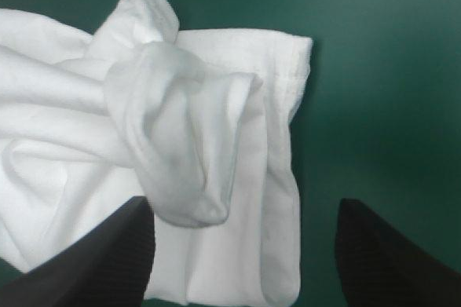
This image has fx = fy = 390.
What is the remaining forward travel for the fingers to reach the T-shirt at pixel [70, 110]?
58 mm
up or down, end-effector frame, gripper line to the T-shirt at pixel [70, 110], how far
up by 18 mm
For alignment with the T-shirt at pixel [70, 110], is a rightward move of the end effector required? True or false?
false
